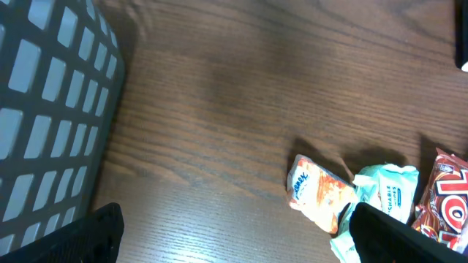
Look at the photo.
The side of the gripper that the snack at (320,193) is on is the right.
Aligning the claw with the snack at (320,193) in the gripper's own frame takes 3.1 in to the right and 3.0 in down.
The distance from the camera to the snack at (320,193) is 8.6 in.
